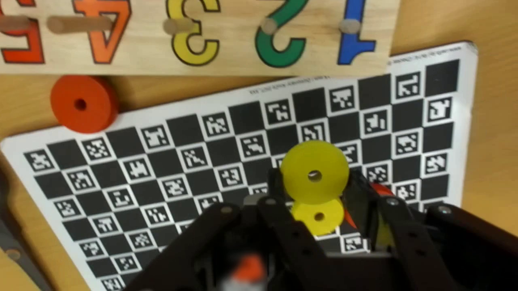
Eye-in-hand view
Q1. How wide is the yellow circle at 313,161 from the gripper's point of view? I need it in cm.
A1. 3.5

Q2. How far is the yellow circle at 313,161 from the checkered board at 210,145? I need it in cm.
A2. 7.2

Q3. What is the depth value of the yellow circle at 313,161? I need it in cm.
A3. 15.4

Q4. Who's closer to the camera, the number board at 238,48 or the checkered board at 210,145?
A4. number board

